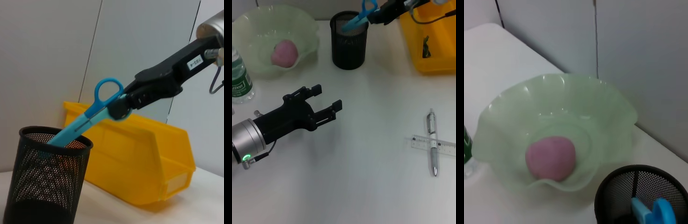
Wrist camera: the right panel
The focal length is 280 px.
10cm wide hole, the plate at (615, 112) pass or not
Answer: No.
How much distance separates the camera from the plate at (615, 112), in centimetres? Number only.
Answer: 41.8
